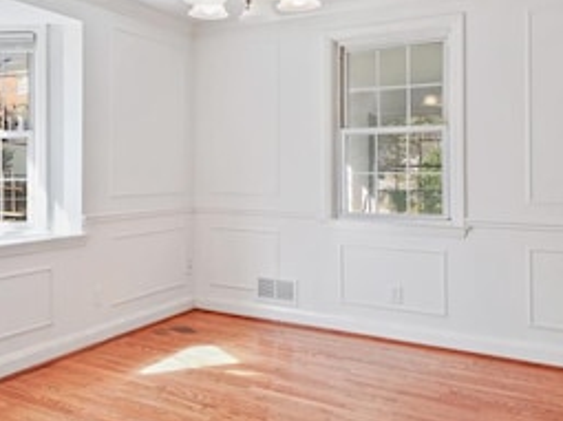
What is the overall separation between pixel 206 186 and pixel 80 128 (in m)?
1.63

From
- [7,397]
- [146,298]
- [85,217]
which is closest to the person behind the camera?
[7,397]

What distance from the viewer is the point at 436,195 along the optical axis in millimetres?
5219

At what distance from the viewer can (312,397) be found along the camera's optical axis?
3.90 meters

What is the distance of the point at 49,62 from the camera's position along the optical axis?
4407 mm

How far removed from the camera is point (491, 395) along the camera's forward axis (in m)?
4.19

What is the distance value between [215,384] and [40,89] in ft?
7.79

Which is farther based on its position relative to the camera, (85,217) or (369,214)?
(369,214)

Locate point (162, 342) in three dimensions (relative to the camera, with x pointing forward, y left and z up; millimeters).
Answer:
(4820, 918, -990)

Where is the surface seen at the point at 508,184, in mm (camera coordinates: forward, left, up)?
(4910, -1501, 203)

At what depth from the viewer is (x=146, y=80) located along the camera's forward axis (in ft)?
16.8

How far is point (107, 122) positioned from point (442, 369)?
9.38 feet

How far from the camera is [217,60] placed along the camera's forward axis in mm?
5690

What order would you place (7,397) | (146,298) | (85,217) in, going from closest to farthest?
1. (7,397)
2. (85,217)
3. (146,298)

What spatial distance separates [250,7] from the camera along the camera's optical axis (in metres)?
2.94

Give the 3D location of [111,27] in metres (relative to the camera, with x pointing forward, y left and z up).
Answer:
(4.66, 1.29, 1.40)

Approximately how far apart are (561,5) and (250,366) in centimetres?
315

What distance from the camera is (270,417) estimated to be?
355 cm

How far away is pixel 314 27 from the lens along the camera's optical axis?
5.36 m

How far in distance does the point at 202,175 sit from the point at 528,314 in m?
2.71

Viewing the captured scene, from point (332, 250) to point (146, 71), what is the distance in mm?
2088

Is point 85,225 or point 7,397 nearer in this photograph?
point 7,397

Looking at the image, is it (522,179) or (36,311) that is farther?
(522,179)
